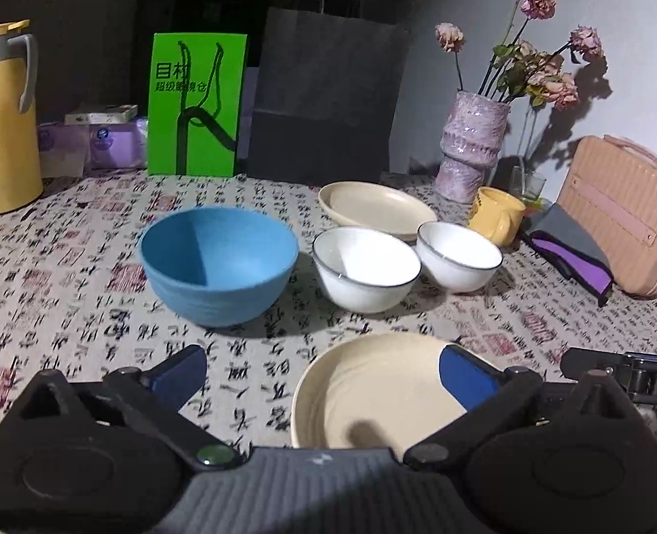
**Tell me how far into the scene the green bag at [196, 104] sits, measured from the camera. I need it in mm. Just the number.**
592

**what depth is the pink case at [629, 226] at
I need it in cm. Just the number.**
52.1

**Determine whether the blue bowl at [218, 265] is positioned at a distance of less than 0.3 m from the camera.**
nope

